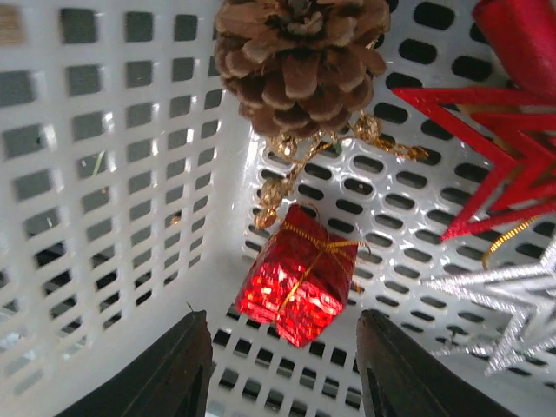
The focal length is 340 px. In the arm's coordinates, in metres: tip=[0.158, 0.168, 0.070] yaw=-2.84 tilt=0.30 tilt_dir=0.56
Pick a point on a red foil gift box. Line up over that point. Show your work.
Red foil gift box: pixel (295, 278)
Going straight down, the gripper lands at: (299, 286)
Gap right in the picture ≈ -0.001 m
Gap up in the picture ≈ 0.003 m
Picture right, in the arm's axes = (cos(yaw), sin(yaw)) = (cos(-2.84), sin(-2.84)) = (-0.955, -0.297)
Picture up, in the arm's axes = (-sin(yaw), cos(yaw)) = (0.297, -0.955)
Move = gap right × picture right + gap up × picture up = -0.001 × (-0.955, -0.297) + 0.003 × (0.297, -0.955) = (0.002, -0.003) m
Target = tip + move = (0.158, 0.168) + (0.002, -0.003) = (0.160, 0.165) m
Distance to move = √(0.002² + (-0.003)²) = 0.004 m
Already lined up (within 0.02 m)? 0.004 < 0.02, so yes
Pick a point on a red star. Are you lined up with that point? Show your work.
Red star: pixel (499, 156)
Going straight down, the gripper lands at: (299, 286)
Gap right in the picture ≈ 0.050 m
Gap up in the picture ≈ 0.042 m
Picture right, in the arm's axes = (cos(yaw), sin(yaw)) = (cos(-2.84), sin(-2.84)) = (-0.955, -0.297)
Picture up, in the arm's axes = (-sin(yaw), cos(yaw)) = (0.297, -0.955)
Move = gap right × picture right + gap up × picture up = 0.050 × (-0.955, -0.297) + 0.042 × (0.297, -0.955) = (-0.035, -0.055) m
Target = tip + move = (0.158, 0.168) + (-0.035, -0.055) = (0.123, 0.113) m
Distance to move = √((-0.035)² + (-0.055)²) = 0.065 m
Lined up (within 0.02 m)? 0.065 ≥ 0.02, so no
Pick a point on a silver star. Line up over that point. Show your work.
Silver star: pixel (512, 304)
Going straight down, the gripper lands at: (299, 286)
Gap right in the picture ≈ 0.070 m
Gap up in the picture ≈ -0.010 m
Picture right, in the arm's axes = (cos(yaw), sin(yaw)) = (cos(-2.84), sin(-2.84)) = (-0.955, -0.297)
Picture up, in the arm's axes = (-sin(yaw), cos(yaw)) = (0.297, -0.955)
Move = gap right × picture right + gap up × picture up = 0.070 × (-0.955, -0.297) + (-0.010) × (0.297, -0.955) = (-0.070, -0.011) m
Target = tip + move = (0.158, 0.168) + (-0.070, -0.011) = (0.088, 0.157) m
Distance to move = √((-0.070)² + (-0.011)²) = 0.071 m
Already lined up (within 0.02 m)? 0.071 ≥ 0.02, so no
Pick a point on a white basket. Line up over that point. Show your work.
White basket: pixel (221, 287)
Going straight down, the gripper lands at: (299, 286)
Gap right in the picture ≈ -0.044 m
Gap up in the picture ≈ -0.036 m
Picture right, in the arm's axes = (cos(yaw), sin(yaw)) = (cos(-2.84), sin(-2.84)) = (-0.955, -0.297)
Picture up, in the arm's axes = (-sin(yaw), cos(yaw)) = (0.297, -0.955)
Move = gap right × picture right + gap up × picture up = -0.044 × (-0.955, -0.297) + (-0.036) × (0.297, -0.955) = (0.031, 0.047) m
Target = tip + move = (0.158, 0.168) + (0.031, 0.047) = (0.189, 0.215) m
Distance to move = √(0.031² + 0.047²) = 0.056 m
Already lined up (within 0.02 m)? 0.056 ≥ 0.02, so no
